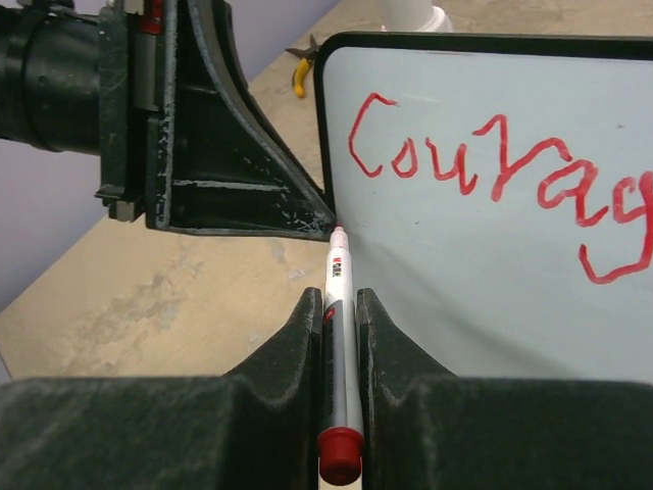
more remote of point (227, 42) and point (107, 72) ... point (227, 42)
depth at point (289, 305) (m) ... 0.384
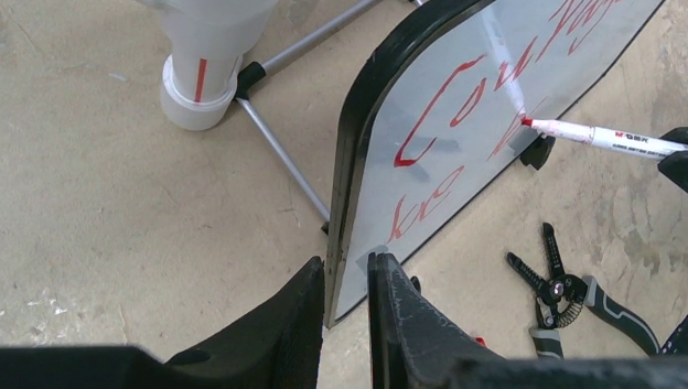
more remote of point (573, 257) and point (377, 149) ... point (573, 257)
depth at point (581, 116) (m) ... 0.377
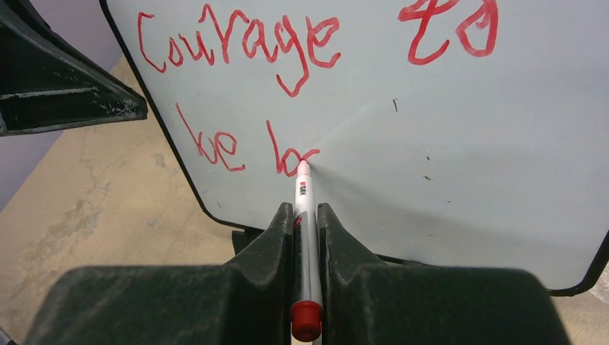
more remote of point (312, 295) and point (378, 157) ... point (378, 157)
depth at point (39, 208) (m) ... 0.475
